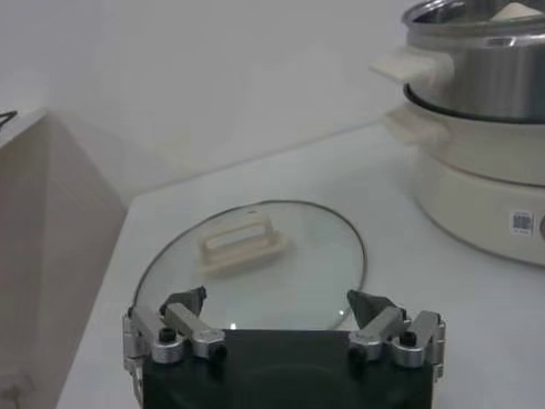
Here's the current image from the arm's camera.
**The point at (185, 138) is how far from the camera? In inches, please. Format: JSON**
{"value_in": 26.7}

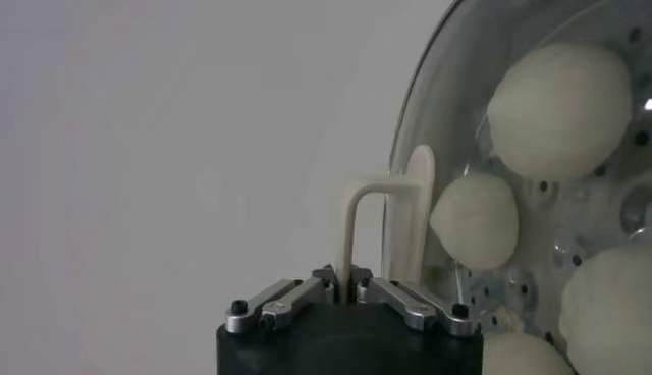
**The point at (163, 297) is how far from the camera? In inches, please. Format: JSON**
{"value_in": 20.3}

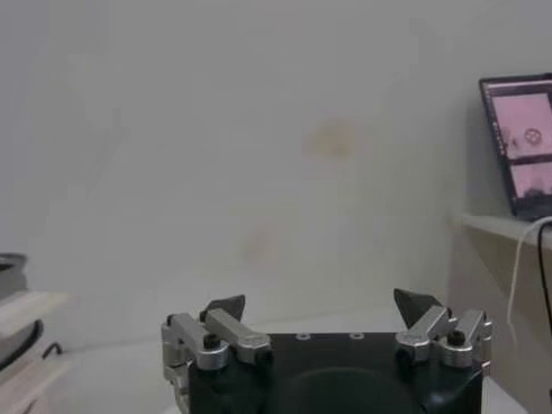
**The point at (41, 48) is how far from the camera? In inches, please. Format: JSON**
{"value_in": 24.9}

